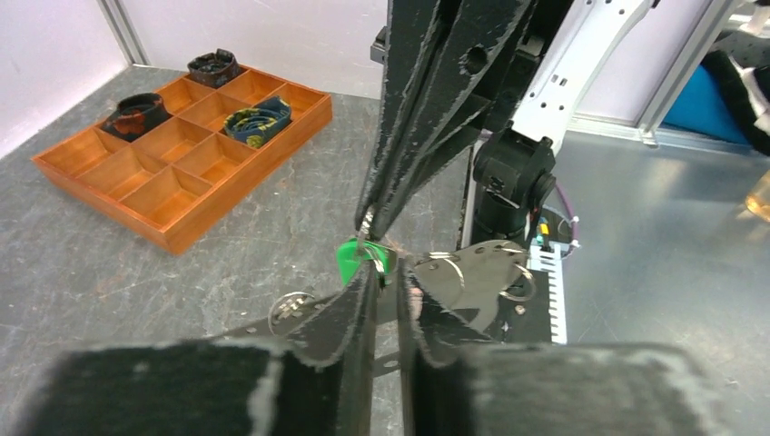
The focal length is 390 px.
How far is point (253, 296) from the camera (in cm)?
45.7
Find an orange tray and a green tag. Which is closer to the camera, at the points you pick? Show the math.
Orange tray: at (167, 181), depth ≈ 53.7 cm
Green tag: at (349, 259), depth ≈ 17.0 cm
Comparison: 17.0 < 53.7
Closer: green tag
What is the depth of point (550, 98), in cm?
41.3
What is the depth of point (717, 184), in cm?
60.7
